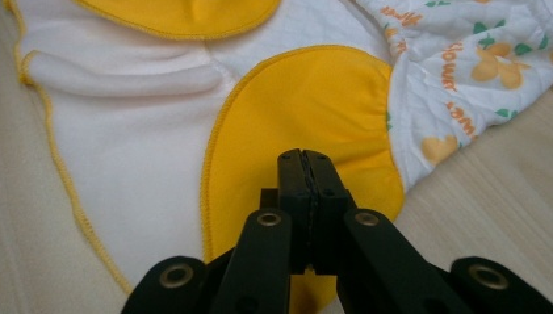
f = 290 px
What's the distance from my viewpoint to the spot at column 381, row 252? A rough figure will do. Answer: 2 inches
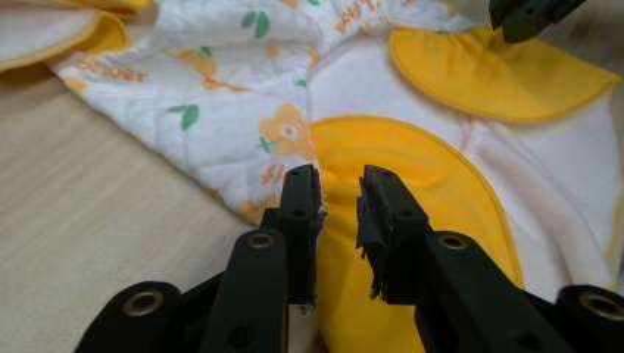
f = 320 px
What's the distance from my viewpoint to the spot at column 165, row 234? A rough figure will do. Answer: 5 inches
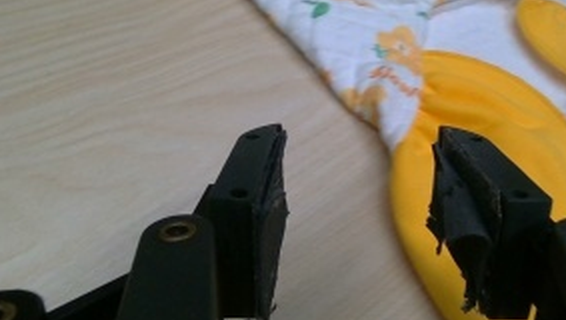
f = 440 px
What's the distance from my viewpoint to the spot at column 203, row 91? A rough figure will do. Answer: 7 inches
